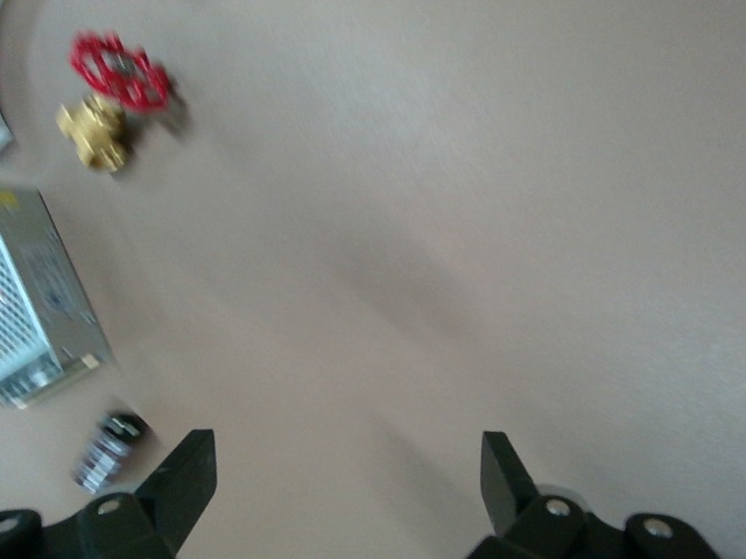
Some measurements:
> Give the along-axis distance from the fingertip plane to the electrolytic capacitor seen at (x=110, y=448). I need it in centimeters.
11.6cm
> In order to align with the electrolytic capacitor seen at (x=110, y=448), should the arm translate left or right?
left
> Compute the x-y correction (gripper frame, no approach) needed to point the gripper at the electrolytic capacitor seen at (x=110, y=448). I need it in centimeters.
left: 15.9cm, then down: 5.3cm
